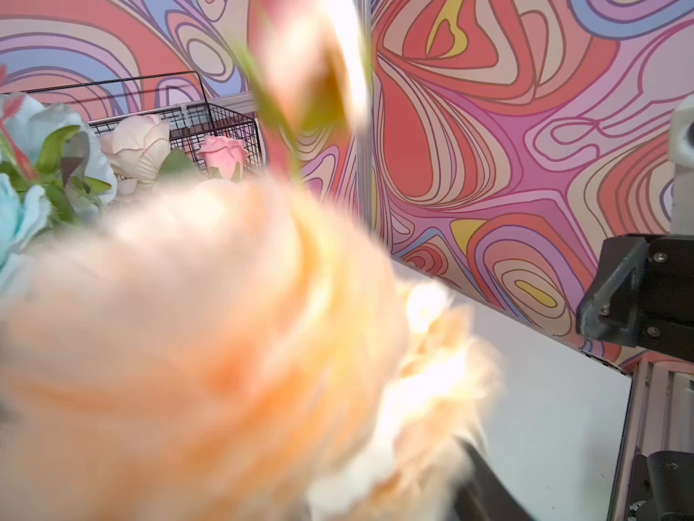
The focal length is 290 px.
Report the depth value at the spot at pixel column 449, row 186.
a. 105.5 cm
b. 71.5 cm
b.
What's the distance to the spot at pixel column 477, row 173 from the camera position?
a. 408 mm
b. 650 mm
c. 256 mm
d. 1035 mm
b.
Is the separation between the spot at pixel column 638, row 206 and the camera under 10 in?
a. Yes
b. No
b.
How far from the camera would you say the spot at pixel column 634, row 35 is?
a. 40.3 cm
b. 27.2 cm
a.
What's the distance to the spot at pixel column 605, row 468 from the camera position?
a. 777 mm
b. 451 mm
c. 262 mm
b.
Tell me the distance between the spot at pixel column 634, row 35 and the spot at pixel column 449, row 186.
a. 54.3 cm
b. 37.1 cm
b.
